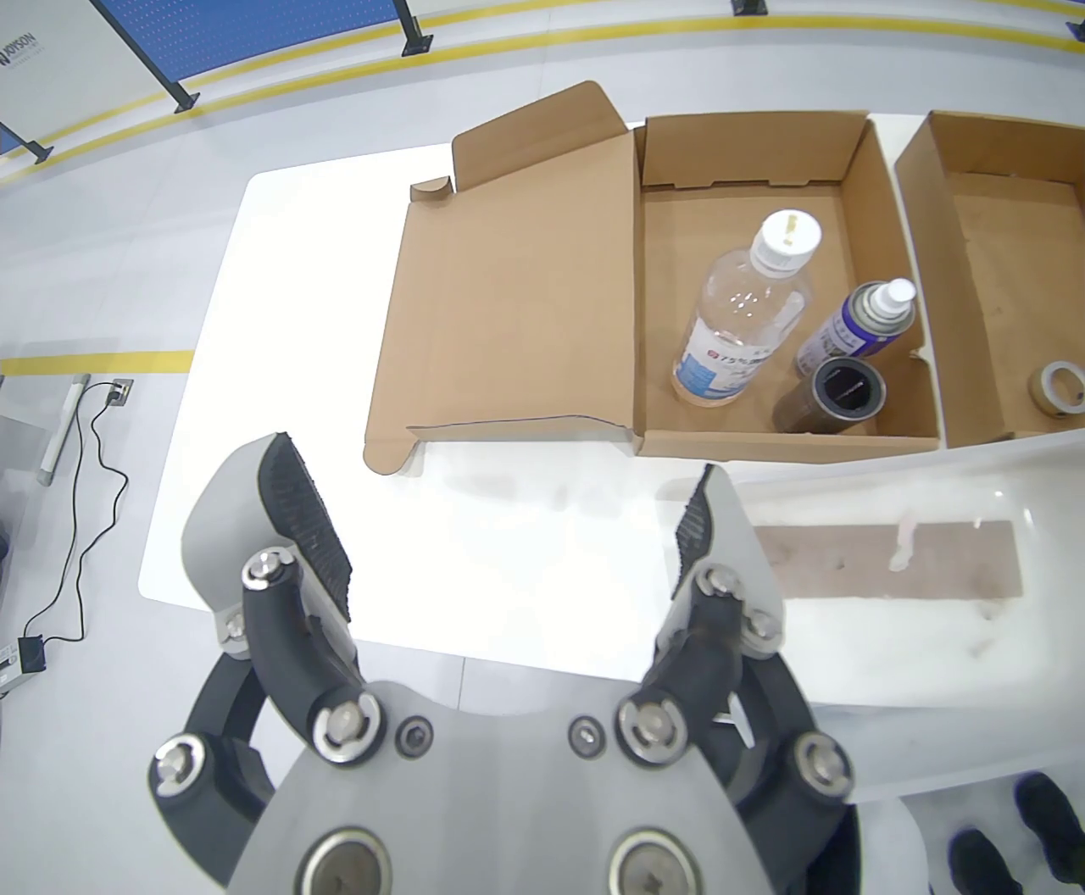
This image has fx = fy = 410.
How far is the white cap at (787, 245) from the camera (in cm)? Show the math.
Physical size ~ 2.9 cm
Edges: (761, 227), (808, 259)
Size in pixels = sqrt((808 - 761)**2 + (259 - 227)**2) = 57 px
Distance from the camera = focal length * physical size / size in pixels = 410 * 2.9 / 57 = 20.9 cm
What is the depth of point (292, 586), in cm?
7.5
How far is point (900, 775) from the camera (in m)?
0.279
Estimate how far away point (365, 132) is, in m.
1.702
